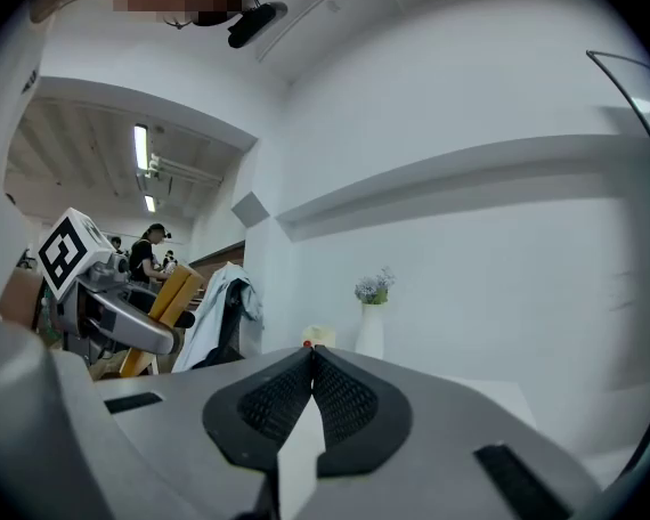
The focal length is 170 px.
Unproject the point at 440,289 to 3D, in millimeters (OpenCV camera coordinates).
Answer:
(450, 112, 595)

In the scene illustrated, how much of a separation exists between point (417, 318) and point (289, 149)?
1.391 m

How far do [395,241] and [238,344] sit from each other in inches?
57.59

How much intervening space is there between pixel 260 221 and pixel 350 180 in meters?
0.818

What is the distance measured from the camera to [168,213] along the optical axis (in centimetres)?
439.2

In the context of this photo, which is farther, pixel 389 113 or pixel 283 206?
pixel 283 206

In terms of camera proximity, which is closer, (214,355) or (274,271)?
(214,355)

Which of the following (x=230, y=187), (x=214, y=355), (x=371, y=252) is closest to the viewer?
(x=214, y=355)

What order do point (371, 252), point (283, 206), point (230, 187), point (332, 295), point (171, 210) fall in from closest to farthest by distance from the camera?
point (371, 252) → point (332, 295) → point (283, 206) → point (230, 187) → point (171, 210)

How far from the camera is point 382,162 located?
633 mm

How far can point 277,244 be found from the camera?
1189 millimetres

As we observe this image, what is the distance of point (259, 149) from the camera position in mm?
1141

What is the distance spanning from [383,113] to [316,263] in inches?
35.33

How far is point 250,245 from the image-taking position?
1.343 meters

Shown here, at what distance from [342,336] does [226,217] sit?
2395 mm

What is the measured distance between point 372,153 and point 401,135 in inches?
5.78

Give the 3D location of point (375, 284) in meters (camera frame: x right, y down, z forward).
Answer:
(0.150, 0.072, 0.495)

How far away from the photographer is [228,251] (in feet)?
7.906

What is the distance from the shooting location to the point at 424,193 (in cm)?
67.5

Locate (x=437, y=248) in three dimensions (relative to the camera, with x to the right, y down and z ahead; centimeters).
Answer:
(45.1, -4.9, 62.3)

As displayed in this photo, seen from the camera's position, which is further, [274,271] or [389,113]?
[274,271]

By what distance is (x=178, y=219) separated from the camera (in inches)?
191.72

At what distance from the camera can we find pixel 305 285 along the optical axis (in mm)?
1120
